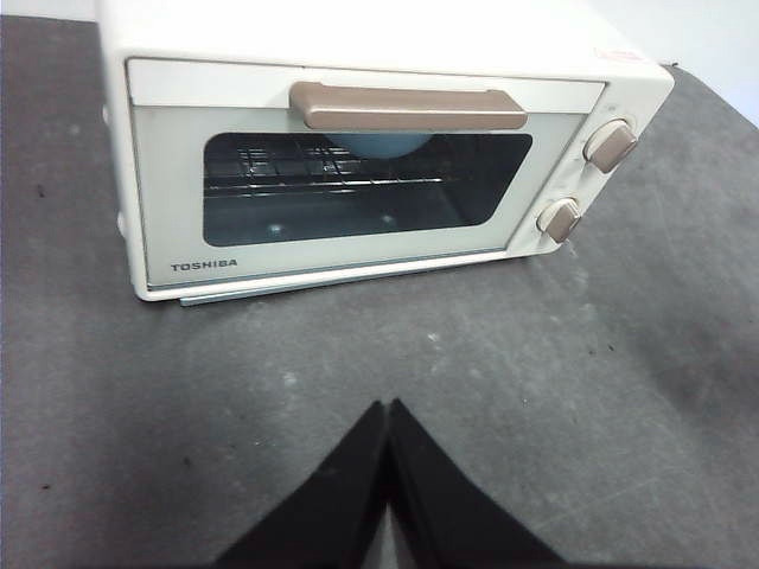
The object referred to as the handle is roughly 135 mm long.
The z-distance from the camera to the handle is 260 mm.
